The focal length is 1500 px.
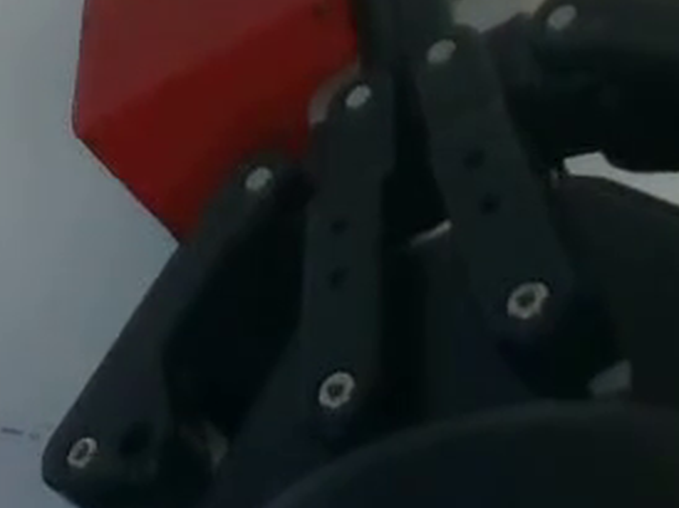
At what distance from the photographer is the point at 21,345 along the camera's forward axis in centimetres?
35.1

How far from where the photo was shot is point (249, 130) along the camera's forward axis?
226 mm

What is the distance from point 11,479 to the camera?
38.8 centimetres

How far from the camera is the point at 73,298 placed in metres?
0.339

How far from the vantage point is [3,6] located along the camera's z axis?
281mm

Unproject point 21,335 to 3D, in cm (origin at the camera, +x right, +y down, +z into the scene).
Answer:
(-7.4, 1.9, 34.8)

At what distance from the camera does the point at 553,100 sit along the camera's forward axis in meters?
0.188

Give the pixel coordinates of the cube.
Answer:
(206,58)

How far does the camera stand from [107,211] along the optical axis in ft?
1.051

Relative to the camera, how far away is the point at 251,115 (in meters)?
0.225

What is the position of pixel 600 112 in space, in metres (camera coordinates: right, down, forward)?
(0.032, -0.018, 0.188)
